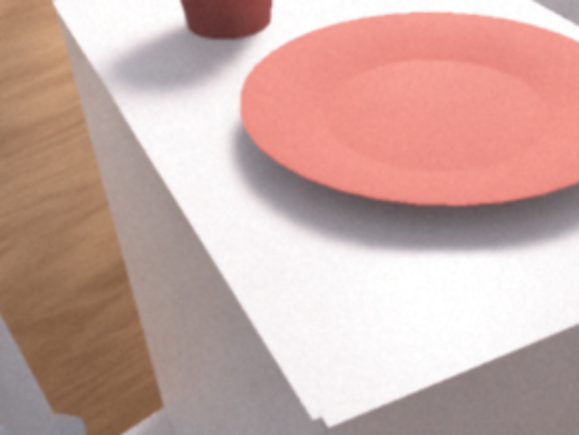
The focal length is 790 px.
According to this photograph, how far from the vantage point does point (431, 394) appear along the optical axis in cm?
30.9

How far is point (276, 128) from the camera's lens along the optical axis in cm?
44.7

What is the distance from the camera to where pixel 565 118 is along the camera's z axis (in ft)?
1.478

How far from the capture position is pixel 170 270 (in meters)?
0.526

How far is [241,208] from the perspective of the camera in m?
0.411

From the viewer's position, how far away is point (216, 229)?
1.307 feet

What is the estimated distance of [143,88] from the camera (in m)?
0.525
